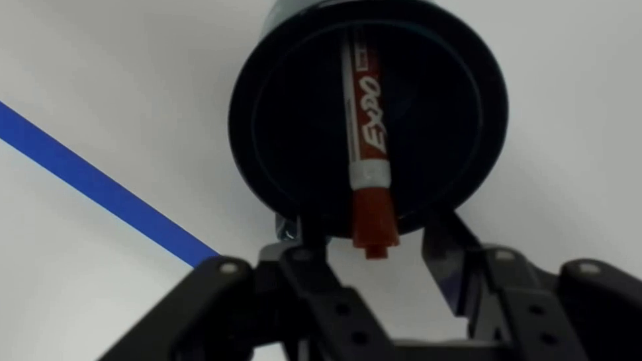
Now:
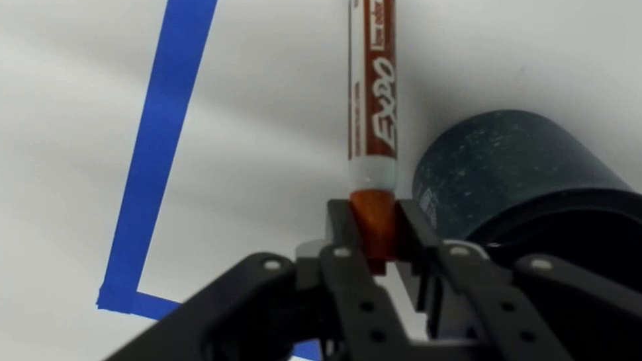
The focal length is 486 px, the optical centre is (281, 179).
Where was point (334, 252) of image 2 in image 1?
on the gripper
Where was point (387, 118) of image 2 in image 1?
moved
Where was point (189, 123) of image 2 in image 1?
out of view
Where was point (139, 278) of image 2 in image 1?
out of view
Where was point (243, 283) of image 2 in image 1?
on the gripper
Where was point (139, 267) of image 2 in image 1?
out of view
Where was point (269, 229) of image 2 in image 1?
out of view
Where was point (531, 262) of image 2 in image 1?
on the gripper
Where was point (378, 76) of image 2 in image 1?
moved
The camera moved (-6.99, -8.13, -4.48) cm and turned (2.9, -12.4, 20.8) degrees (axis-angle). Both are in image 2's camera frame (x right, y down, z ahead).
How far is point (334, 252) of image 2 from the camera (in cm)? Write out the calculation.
Match in image 1: it moves with the camera, so can't triangulate
Depth ≈ 12.7 cm
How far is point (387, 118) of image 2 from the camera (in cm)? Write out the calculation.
Match in image 1: it moved, so can't triangulate
Depth ≈ 17.7 cm
